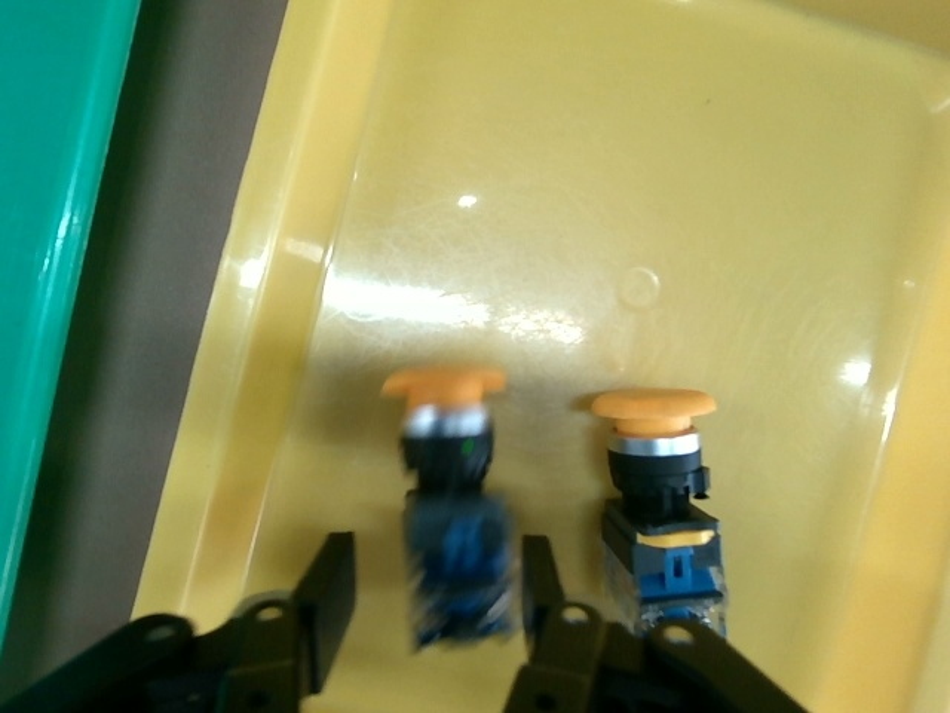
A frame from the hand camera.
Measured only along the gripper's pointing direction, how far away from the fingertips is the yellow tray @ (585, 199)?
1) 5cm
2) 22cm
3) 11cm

1)

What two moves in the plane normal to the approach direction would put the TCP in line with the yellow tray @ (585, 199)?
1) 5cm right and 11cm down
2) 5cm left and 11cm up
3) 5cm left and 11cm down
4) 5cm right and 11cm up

4)

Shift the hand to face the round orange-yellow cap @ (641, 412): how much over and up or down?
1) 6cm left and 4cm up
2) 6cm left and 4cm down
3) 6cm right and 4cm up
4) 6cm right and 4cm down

3)

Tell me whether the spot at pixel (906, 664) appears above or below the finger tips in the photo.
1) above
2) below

2)

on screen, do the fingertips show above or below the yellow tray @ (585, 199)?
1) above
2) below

2)

